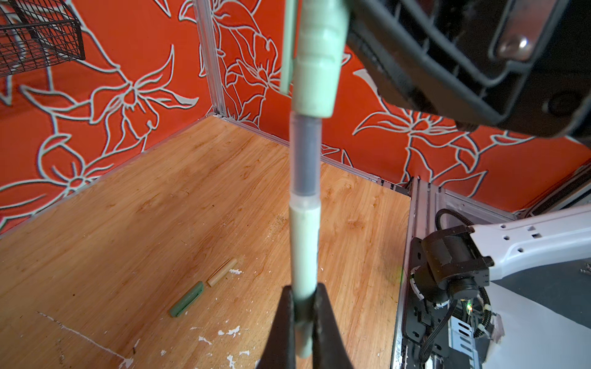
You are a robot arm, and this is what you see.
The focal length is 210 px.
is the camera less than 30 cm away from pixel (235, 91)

No

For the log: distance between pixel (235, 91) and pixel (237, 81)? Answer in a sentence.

The distance of pixel (235, 91) from pixel (237, 81) is about 4.0 cm.

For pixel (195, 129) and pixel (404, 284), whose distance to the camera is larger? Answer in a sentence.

Checking pixel (195, 129) against pixel (404, 284), the farther from the camera turns out to be pixel (195, 129).

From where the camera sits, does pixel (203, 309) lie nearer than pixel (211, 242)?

Yes

